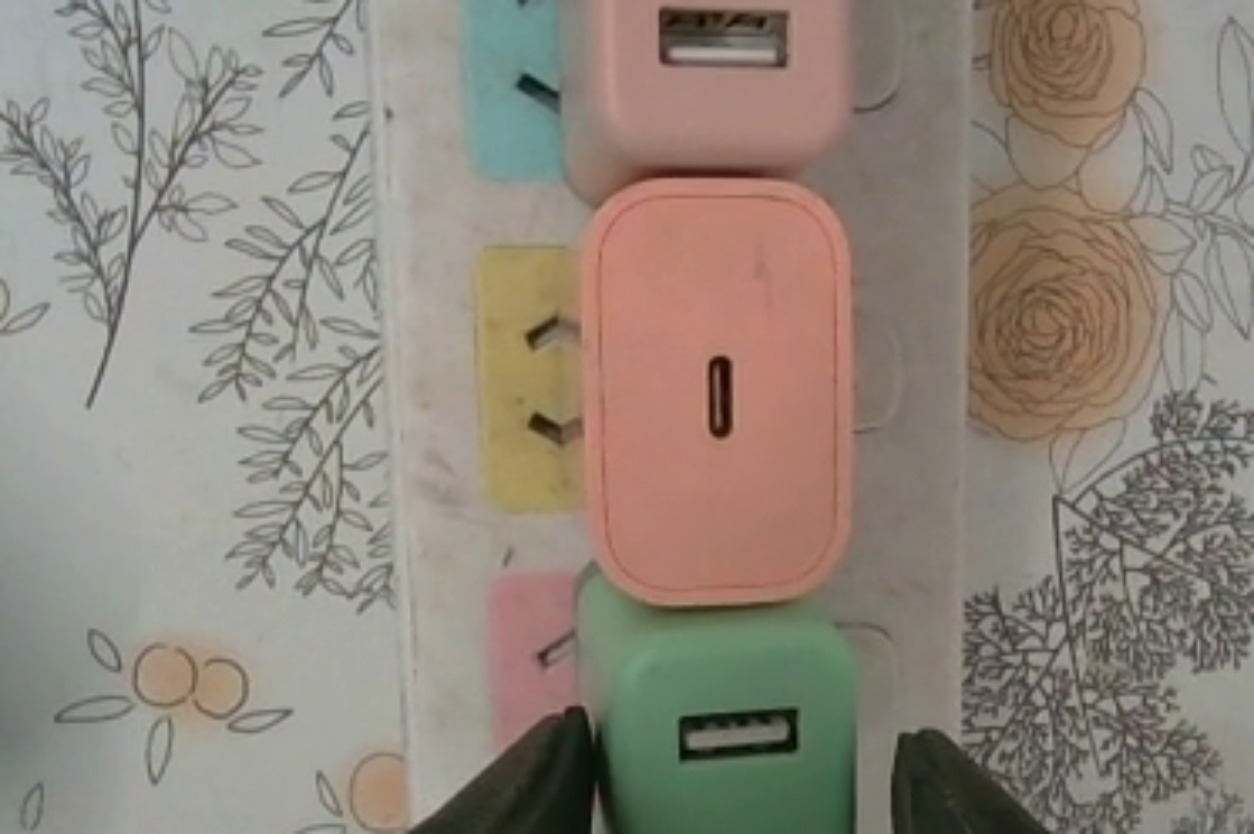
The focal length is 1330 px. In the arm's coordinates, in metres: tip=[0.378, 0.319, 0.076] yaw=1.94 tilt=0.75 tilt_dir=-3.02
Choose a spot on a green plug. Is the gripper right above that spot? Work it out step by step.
Green plug: at (724, 808)
Spot straight below the gripper: (740, 753)
Offset right in the image: about -0.004 m
Offset up in the image: about -0.002 m
Image right, in the arm's axes = (cos(yaw), sin(yaw)) = (cos(1.94), sin(1.94)) = (-0.361, 0.933)
Image up, in the arm's axes = (-sin(yaw), cos(yaw)) = (-0.933, -0.361)
Move = offset right * image right + offset up * image up = -0.004 * (-0.361, 0.933) + (-0.002) * (-0.933, -0.361) = (0.003, -0.003) m
New position = tip + move = (0.378, 0.319) + (0.003, -0.003) = (0.381, 0.316) m
Distance to move = sqrt(0.003^2 + (-0.003)^2) = 0.004 m
Lined up (within 0.02 m)? 0.004 < 0.02, so yes
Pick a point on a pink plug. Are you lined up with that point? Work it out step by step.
Pink plug: at (717, 391)
Spot straight below the gripper: (740, 753)
Offset right in the image: about -0.005 m
Offset up in the image: about 0.040 m
Image right, in the arm's axes = (cos(yaw), sin(yaw)) = (cos(1.94), sin(1.94)) = (-0.361, 0.933)
Image up, in the arm's axes = (-sin(yaw), cos(yaw)) = (-0.933, -0.361)
Move = offset right * image right + offset up * image up = -0.005 * (-0.361, 0.933) + 0.040 * (-0.933, -0.361) = (-0.036, -0.019) m
New position = tip + move = (0.378, 0.319) + (-0.036, -0.019) = (0.342, 0.300) m
Distance to move = sqrt((-0.036)^2 + (-0.019)^2) = 0.041 m
Lined up (within 0.02 m)? 0.041 >= 0.02, so no
